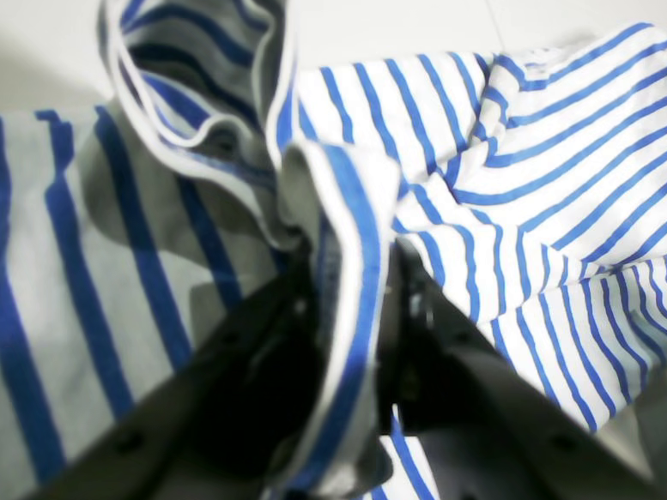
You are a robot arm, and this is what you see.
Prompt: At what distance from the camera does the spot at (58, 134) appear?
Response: Looks like 16 centimetres.

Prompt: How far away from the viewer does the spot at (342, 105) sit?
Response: Roughly 19 centimetres from the viewpoint.

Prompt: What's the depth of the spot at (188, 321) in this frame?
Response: About 15 centimetres from the camera.

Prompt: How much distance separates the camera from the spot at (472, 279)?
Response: About 19 centimetres from the camera.

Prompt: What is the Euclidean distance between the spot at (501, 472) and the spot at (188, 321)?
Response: Roughly 12 centimetres in a straight line.

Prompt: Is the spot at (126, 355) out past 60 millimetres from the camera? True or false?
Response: true

